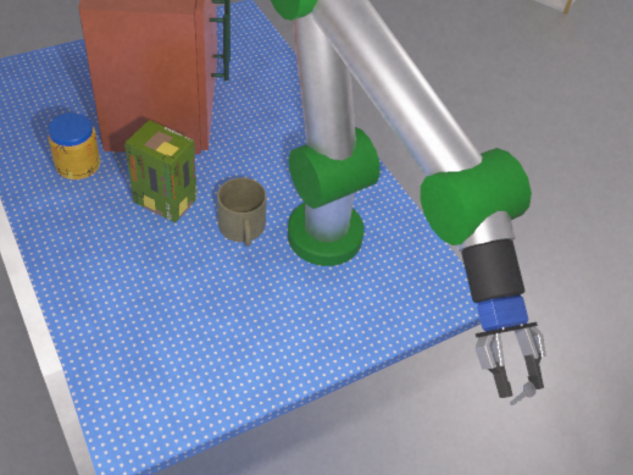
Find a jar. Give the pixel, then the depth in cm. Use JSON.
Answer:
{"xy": [73, 145], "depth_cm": 140.7}

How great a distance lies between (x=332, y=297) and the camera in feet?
4.431

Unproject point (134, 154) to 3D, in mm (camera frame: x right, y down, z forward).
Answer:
(-310, -141, 1341)

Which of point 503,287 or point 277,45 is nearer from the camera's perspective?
point 503,287

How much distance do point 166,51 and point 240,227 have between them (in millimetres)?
329

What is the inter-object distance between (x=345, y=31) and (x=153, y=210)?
0.547 m

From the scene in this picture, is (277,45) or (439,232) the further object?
(277,45)

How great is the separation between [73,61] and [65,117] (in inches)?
12.23

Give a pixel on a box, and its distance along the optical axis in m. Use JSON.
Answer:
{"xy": [162, 170], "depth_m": 1.332}

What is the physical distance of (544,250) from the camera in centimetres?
230.4

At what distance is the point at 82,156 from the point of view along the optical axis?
1.431m

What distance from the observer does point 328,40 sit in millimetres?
1106

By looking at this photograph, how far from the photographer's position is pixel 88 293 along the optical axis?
131.8cm

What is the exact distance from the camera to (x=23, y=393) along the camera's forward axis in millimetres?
1901

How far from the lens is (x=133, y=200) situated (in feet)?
4.743

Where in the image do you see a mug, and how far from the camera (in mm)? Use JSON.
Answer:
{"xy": [242, 200], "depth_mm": 1448}

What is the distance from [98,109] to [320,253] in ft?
1.612

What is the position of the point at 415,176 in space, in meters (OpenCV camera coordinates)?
(0.308, -0.190, 2.457)

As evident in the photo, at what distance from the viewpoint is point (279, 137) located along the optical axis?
1.589 meters
